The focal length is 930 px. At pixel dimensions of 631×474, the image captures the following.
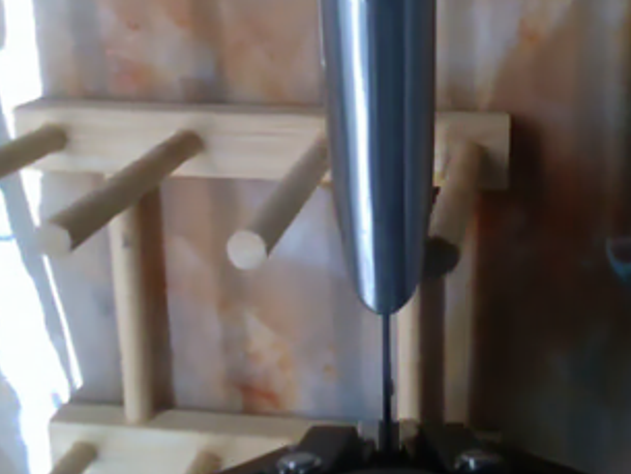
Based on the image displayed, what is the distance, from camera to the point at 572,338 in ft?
1.003

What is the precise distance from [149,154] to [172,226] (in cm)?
4.8

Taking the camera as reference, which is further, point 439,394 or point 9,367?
point 9,367

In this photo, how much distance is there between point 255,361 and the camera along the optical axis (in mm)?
332

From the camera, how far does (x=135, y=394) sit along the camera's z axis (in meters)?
0.337

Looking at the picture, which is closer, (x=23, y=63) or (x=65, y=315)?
(x=23, y=63)

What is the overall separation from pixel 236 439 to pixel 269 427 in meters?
0.012

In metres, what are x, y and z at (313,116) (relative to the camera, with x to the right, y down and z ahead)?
(-0.001, -0.037, 0.290)

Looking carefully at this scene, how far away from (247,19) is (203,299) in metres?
0.097

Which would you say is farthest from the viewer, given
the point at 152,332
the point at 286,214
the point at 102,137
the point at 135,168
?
the point at 152,332

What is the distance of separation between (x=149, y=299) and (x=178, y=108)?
0.231 feet

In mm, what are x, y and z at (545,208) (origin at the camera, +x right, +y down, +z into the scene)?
(73, -9, 293)

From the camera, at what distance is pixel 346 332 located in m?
0.322

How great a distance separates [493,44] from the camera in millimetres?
280

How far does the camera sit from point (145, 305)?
331 millimetres

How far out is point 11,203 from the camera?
33.1cm

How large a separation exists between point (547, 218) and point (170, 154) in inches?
4.70

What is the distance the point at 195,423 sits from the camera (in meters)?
0.338

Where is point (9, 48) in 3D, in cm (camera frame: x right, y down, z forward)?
(-9.9, -6.1, 31.3)

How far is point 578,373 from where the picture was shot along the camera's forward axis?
1.015 ft

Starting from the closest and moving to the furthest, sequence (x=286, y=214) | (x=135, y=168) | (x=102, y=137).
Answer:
(x=286, y=214) → (x=135, y=168) → (x=102, y=137)

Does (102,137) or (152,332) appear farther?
(152,332)

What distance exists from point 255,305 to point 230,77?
0.258 feet
